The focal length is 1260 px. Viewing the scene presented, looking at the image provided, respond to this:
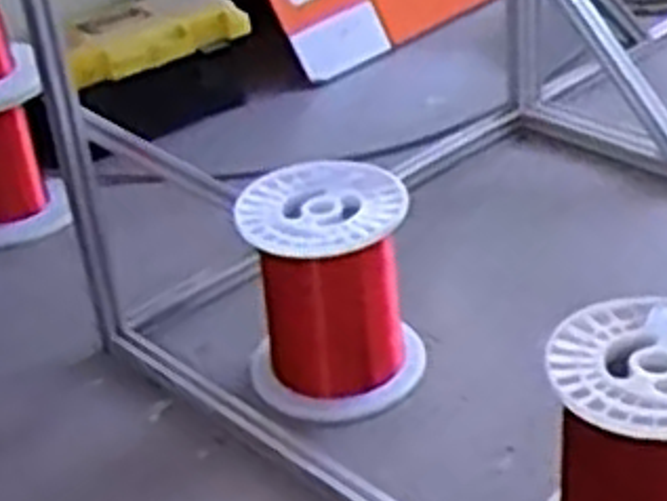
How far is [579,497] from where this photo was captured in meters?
1.19

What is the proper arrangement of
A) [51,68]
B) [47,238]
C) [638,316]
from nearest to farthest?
[638,316] < [51,68] < [47,238]

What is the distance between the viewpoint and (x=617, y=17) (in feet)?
6.97

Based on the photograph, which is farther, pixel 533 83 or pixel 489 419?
pixel 533 83

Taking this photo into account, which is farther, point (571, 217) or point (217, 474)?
point (571, 217)

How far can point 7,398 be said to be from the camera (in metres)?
1.53

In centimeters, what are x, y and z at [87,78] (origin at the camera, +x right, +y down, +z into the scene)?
(-38.9, -27.1, 200.3)

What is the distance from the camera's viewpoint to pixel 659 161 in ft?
6.10

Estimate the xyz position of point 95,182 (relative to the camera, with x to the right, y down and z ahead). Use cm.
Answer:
(-35.4, -10.2, 188.6)

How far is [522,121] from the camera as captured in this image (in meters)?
1.99

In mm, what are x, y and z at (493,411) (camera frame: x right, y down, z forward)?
(182, 184, 1438)

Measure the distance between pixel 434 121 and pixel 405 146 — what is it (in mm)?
95

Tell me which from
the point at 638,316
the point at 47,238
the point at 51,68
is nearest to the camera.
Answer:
the point at 638,316

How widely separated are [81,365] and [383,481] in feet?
1.45

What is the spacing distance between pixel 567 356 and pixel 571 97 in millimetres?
905

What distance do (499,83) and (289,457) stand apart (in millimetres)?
879

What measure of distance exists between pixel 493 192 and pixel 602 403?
797 millimetres

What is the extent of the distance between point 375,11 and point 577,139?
54.7 cm

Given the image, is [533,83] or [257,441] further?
[533,83]

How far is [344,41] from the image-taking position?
86.62 inches

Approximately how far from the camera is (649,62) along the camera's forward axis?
2050 millimetres

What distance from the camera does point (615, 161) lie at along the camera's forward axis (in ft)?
6.12

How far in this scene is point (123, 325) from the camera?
1605 mm
